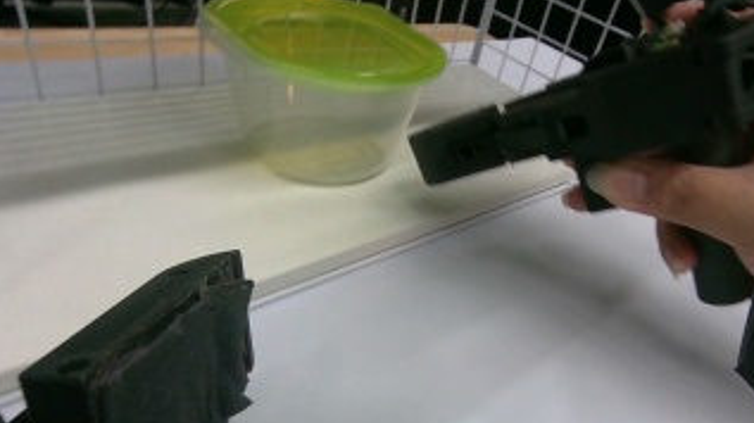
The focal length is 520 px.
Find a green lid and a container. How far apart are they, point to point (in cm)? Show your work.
Green lid: pixel (334, 41), depth ~ 26.8 cm
Container: pixel (315, 108), depth ~ 21.8 cm
Difference in the image plane ~ 4.9 cm
Depth difference = 26.8 - 21.8 = 5.0 cm
Total distance = sqrt(difference in the image plane**2 + depth difference**2) = sqrt(4.9**2 + 5.0**2) = 7.0 cm
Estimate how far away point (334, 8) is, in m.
0.271
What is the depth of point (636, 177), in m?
0.179
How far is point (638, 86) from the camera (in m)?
0.165
